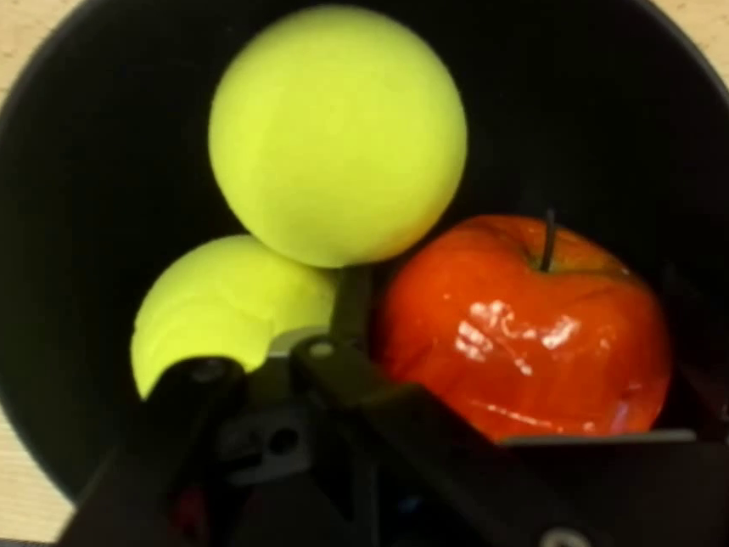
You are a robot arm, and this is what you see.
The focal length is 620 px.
- Given 8 cm, is the surface at [105, 231] nearer the camera than that? (yes/no)
- No.
- What's the straight distance from the surface at [42, 170] over to the surface at [710, 8] in cm?
- 17.6 cm.
- Find the depth of the surface at [250, 117]. In cm, please.
- 13.6 cm.
- Give me the range from the camera to the surface at [710, 8]. In cm, please.
- 16.4 cm.
- Depth reading at the surface at [633, 142] in cm?
- 15.9 cm.
- 8.5 cm: is the surface at [42, 170] farther than that from the camera? (yes/no)
- Yes.
